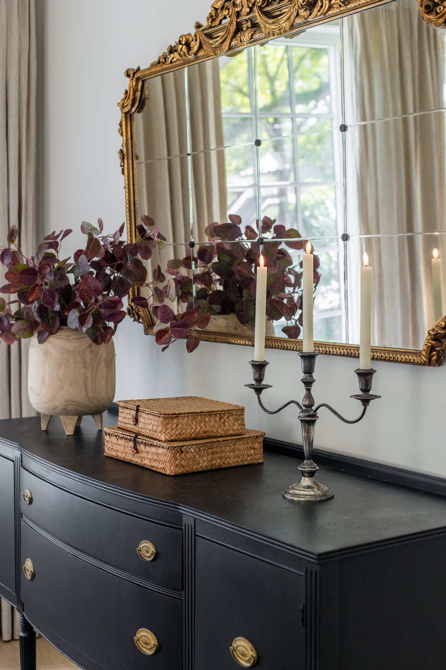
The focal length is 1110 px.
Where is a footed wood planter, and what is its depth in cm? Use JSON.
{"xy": [71, 378], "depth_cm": 258.7}
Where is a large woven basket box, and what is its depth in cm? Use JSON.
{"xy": [184, 451], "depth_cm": 218.1}
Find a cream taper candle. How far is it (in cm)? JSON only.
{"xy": [365, 316], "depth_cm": 194.3}
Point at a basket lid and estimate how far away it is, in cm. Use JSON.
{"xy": [180, 404], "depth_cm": 233.3}
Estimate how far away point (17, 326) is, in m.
2.602
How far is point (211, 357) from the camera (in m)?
2.674
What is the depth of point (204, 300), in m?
2.609
